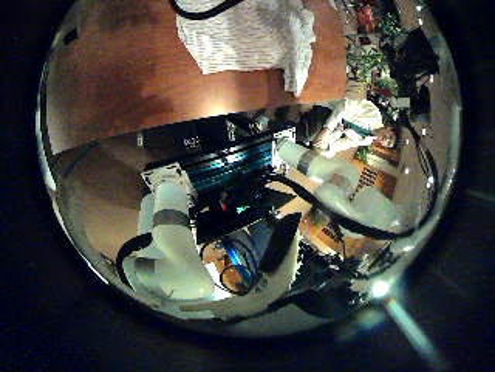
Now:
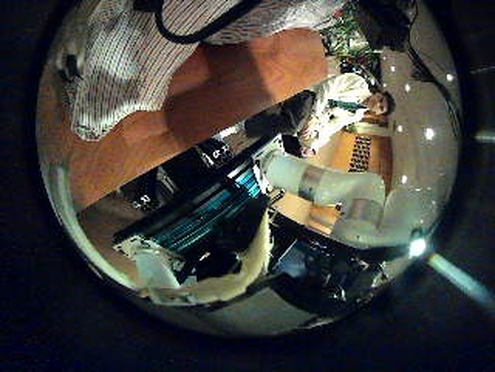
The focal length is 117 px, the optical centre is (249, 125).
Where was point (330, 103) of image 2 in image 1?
[344, 123]
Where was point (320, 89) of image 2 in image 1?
[337, 107]
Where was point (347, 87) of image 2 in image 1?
[362, 113]
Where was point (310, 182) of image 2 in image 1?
[306, 159]
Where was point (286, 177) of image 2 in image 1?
[291, 154]
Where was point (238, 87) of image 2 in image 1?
[279, 88]
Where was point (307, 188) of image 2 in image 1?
[303, 162]
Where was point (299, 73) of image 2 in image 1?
[318, 89]
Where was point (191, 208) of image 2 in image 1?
[225, 154]
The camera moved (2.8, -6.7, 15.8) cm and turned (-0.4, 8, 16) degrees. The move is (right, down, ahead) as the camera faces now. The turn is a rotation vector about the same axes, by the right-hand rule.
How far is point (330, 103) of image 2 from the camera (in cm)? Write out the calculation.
In image 1: (344, 123)
Lens distortion: too large to triangulate
Depth by eye ~ 87.0 cm
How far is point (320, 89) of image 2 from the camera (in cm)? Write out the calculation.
In image 1: (337, 107)
Lens distortion: too large to triangulate
Depth by eye ~ 74.5 cm
